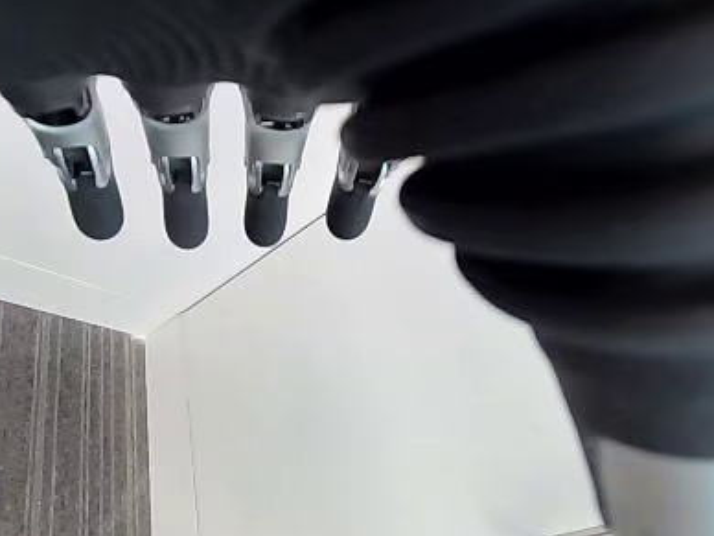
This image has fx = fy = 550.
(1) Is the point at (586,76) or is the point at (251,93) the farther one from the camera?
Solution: The point at (251,93) is further.
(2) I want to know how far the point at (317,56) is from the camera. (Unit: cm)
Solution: The point at (317,56) sits about 6.5 cm away.
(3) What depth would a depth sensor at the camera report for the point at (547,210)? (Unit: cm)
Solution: Roughly 6.4 cm.
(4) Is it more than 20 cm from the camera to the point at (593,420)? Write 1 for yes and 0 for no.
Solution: 0
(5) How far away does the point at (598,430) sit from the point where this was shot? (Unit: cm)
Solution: About 8.9 cm.
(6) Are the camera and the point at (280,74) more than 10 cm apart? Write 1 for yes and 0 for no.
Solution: 0
